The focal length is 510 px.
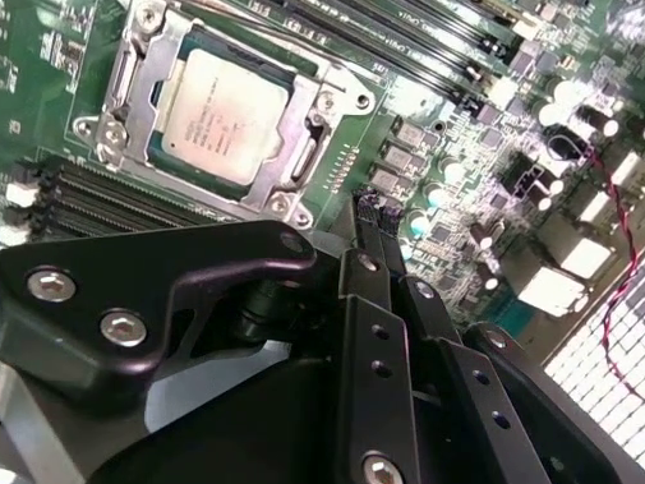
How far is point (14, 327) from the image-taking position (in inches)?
2.63

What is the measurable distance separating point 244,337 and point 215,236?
2.4cm

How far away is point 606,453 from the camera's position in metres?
0.090

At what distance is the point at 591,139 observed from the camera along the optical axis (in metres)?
0.206

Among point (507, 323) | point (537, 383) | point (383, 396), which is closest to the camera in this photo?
point (383, 396)

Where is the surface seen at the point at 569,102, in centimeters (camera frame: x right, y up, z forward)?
(9.5, 5.4, 19.5)

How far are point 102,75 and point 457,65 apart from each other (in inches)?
5.22

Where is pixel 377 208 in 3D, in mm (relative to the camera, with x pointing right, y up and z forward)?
(18, 11, 166)

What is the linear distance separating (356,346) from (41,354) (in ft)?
0.157

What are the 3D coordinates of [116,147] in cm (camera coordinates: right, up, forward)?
(-8.1, 3.7, 19.9)

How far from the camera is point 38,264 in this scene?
2.94 inches

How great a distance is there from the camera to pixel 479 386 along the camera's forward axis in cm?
9.2

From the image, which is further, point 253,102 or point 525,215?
point 525,215

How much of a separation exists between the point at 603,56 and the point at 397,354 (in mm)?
162

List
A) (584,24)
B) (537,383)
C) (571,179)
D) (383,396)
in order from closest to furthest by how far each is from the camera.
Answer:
1. (383,396)
2. (537,383)
3. (584,24)
4. (571,179)

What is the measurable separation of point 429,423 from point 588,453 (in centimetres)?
3.2

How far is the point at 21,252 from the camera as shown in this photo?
75mm

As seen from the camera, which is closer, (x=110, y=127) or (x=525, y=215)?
(x=110, y=127)

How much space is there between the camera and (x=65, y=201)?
0.211 m

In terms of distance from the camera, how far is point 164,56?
18.1 centimetres

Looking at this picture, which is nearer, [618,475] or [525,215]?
[618,475]

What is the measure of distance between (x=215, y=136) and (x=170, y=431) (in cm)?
14.4

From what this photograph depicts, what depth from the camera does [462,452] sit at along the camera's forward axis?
81 mm
